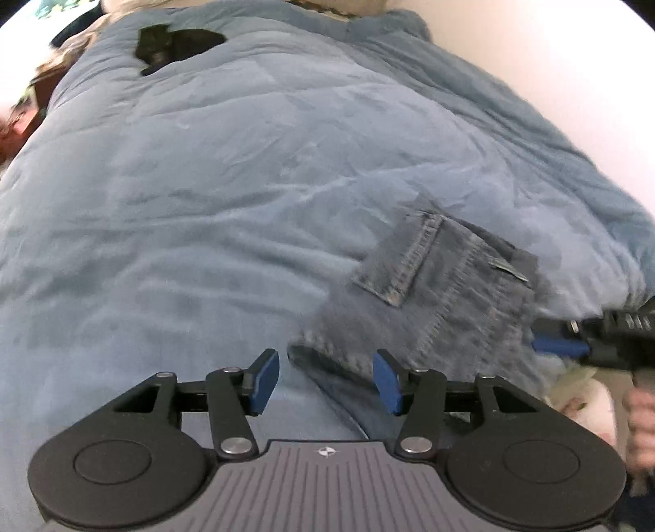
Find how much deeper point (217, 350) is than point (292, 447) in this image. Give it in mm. Approx. 167 mm.
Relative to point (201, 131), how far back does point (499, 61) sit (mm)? Approx. 430 mm.
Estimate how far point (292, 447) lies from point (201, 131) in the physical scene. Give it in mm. Approx. 475 mm.
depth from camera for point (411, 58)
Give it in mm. Approx. 932 mm.
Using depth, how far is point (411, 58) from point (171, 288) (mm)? Approx. 1215 mm.
